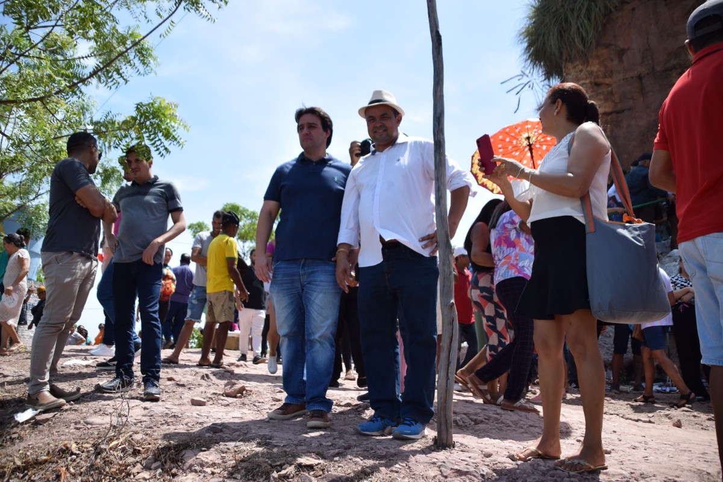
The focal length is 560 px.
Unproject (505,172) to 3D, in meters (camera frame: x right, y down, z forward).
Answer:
(0.84, -0.40, 3.30)

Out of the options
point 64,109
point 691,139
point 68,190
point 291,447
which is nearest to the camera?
point 691,139

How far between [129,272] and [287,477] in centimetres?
284

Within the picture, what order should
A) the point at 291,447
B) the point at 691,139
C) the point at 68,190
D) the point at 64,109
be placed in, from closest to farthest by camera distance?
the point at 691,139 → the point at 291,447 → the point at 68,190 → the point at 64,109

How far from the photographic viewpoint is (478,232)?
18.0ft

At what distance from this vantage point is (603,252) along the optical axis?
2.77m

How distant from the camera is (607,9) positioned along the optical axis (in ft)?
47.2

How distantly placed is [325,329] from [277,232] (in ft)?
2.83

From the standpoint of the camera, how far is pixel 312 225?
416 cm

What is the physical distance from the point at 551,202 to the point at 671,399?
221 inches

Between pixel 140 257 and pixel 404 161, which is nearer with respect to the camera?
pixel 404 161

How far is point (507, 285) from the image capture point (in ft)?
15.9

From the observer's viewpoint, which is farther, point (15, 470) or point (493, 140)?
point (493, 140)

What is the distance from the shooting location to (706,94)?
8.30 feet

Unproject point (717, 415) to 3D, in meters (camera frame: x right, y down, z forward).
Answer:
(1.47, 0.72, 2.33)

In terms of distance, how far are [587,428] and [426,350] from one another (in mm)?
1026

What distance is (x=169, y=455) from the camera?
3246 millimetres

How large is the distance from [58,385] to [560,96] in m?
4.65

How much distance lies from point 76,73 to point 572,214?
6378 millimetres

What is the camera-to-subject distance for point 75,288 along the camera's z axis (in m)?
4.49

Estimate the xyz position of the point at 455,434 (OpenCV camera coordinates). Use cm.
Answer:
(63, 130, 377)

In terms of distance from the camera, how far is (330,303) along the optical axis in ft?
13.2

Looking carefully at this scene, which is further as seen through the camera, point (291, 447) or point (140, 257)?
point (140, 257)
